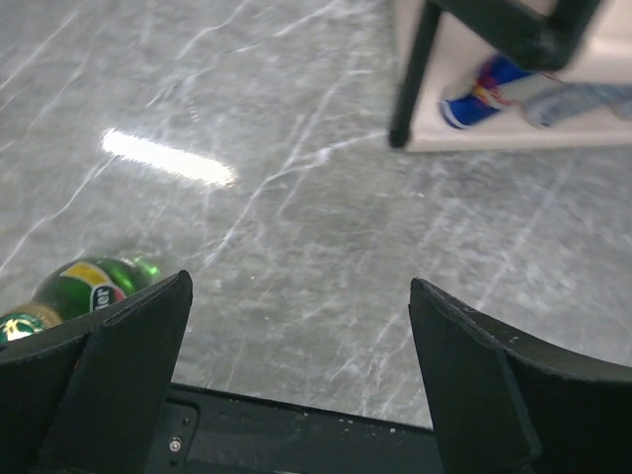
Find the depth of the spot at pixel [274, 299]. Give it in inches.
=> 15.7 inches
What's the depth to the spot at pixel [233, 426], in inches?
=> 15.2 inches
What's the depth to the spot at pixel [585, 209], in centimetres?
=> 49.7 centimetres
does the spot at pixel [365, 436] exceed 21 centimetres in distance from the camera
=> Yes
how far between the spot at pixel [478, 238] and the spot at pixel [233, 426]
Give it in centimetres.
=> 34.2 centimetres
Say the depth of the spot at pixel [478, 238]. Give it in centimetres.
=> 45.8 centimetres
